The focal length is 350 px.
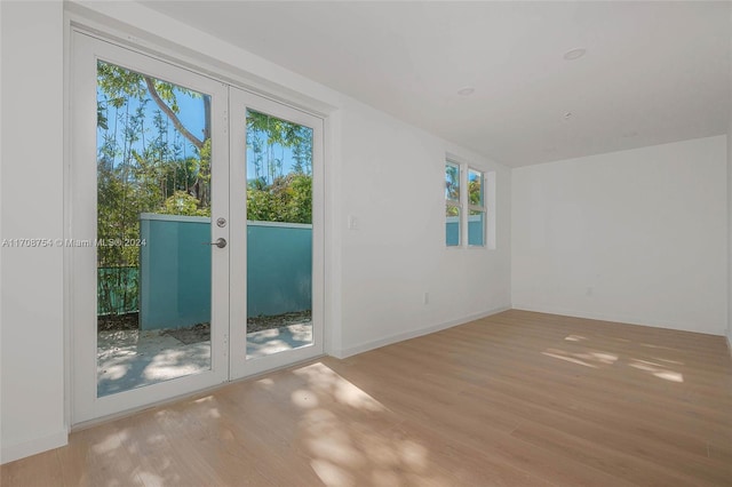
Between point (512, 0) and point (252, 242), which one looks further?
point (252, 242)

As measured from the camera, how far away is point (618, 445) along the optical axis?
5.97 ft

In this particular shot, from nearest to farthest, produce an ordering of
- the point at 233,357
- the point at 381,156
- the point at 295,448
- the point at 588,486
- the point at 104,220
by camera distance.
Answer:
the point at 588,486 → the point at 295,448 → the point at 104,220 → the point at 233,357 → the point at 381,156

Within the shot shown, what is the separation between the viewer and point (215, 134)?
8.46 ft

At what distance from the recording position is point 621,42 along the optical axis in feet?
7.88

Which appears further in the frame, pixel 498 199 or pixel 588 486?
pixel 498 199

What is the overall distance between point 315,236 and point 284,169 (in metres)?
0.66

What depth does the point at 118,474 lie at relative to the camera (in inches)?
61.3

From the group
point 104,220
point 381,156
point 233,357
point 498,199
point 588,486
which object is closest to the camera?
point 588,486

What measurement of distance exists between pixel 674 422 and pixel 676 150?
4073mm

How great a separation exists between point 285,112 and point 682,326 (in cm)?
550

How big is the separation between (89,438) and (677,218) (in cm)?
632

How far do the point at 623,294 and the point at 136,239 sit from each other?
5.86 metres

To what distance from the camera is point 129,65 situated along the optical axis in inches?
86.7

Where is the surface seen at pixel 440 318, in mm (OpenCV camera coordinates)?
(955, 955, 4441)

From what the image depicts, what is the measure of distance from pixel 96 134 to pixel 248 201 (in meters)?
1.02

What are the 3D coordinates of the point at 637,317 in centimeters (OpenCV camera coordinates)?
(378, 103, 484)

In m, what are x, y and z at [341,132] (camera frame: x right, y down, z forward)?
(-0.23, -1.05, 3.29)

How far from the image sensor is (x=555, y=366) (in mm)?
3064

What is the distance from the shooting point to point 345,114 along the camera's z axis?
11.0 ft

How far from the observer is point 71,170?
6.54 feet

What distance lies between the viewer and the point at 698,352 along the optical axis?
3500 millimetres

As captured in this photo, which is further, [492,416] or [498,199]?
[498,199]
